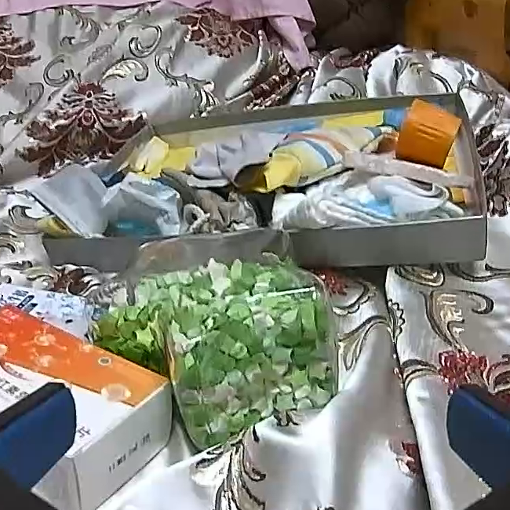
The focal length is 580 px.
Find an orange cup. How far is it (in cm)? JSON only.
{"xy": [427, 132], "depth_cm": 40.8}
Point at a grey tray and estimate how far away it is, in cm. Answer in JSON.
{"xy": [413, 244], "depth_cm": 38.5}
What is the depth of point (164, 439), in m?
0.286
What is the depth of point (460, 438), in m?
0.121
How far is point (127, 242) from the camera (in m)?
0.434
